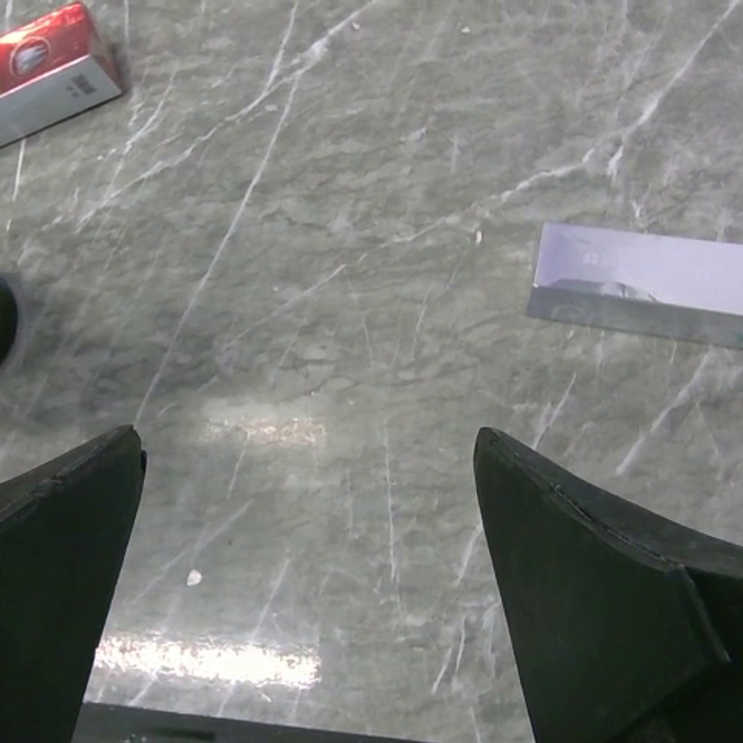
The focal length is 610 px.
Question: How far is the pale grey box at (729, 294) from where the picture was taken? Report lengths in centimeters. Round it. Spell it out.
Answer: Twenty-nine centimetres

Question: How far must the jaws travel forward to reach the level of the red box at (45, 70)? Report lengths in centimeters. Round it. Spell it out.
Answer: Thirty-five centimetres

Question: Is the gripper to the left of the pale grey box at (729, 294) in the image? Return a boolean.
Answer: True

Question: Should you shift left or right to be lined up with the red box at (45, 70)?
Answer: Left

